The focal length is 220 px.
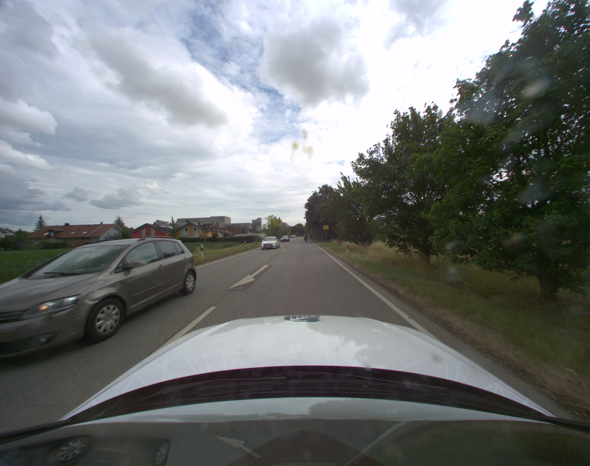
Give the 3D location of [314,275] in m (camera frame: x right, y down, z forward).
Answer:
(0.53, 1.56, 7.91)

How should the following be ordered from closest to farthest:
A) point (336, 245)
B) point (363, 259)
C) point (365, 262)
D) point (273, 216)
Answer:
1. point (365, 262)
2. point (363, 259)
3. point (336, 245)
4. point (273, 216)

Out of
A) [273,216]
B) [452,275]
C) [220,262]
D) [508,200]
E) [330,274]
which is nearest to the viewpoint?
[508,200]

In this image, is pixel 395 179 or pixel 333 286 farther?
pixel 395 179

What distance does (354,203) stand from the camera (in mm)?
17765

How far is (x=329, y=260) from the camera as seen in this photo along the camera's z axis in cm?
1264

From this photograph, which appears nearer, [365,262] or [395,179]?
[395,179]

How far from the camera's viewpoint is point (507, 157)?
4.85 metres

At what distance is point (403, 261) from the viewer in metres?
9.20

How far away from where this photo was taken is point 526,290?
15.4ft

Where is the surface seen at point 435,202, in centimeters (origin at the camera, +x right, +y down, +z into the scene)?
(367, -77, 594)

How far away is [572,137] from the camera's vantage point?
13.5 ft

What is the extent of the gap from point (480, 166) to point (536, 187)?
4.01 ft

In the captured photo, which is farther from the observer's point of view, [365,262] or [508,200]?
[365,262]

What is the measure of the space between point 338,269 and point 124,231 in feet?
261

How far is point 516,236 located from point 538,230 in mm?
297

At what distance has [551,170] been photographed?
3462mm

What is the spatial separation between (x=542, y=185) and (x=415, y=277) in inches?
141

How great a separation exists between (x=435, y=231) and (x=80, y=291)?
283 inches

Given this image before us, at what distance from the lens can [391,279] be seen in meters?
6.37

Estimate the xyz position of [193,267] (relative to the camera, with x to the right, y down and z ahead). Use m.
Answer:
(-2.97, 0.98, 6.22)

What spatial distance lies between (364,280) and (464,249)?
2818 mm

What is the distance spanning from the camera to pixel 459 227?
480 centimetres
